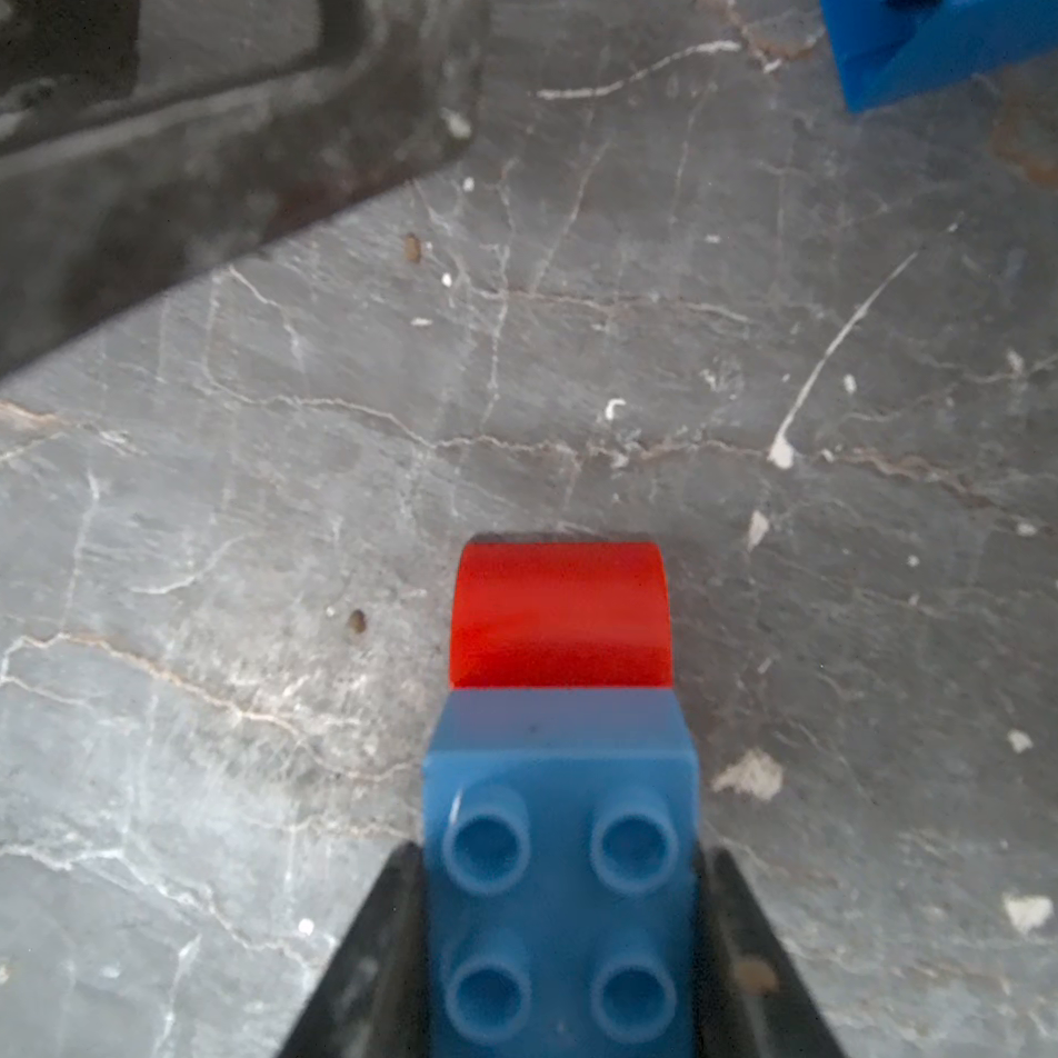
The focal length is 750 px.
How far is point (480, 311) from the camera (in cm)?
11.9
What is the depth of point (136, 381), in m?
0.121
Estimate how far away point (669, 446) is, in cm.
12.0
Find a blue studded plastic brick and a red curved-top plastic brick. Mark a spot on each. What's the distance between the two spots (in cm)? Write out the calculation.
Blue studded plastic brick: pixel (564, 777), depth ≈ 8.0 cm
Red curved-top plastic brick: pixel (601, 647), depth ≈ 9.7 cm
Difference across the image ≈ 1.0 cm
Depth difference = 9.7 - 8.0 = 1.7 cm
Distance = √(difference across the image² + depth difference²) = √(1.0² + 1.7²) = 2.0 cm
